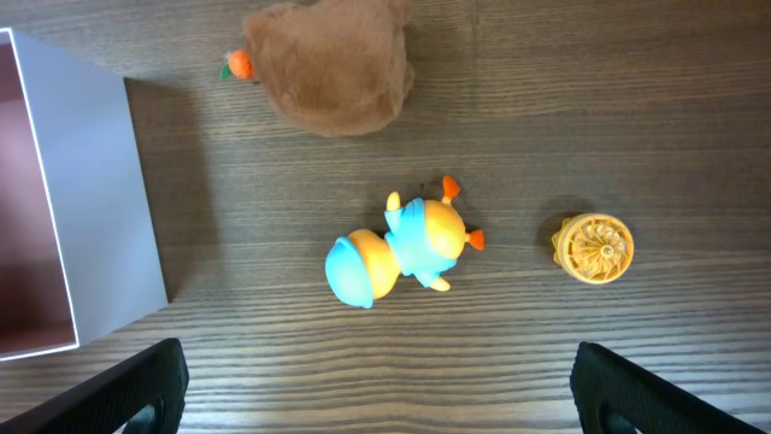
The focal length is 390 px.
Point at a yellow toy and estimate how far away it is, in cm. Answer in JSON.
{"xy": [593, 241], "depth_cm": 27.7}
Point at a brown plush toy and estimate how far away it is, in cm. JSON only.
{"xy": [325, 58], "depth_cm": 21.7}
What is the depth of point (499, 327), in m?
0.307
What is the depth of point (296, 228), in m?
0.311
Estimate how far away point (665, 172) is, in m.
0.297
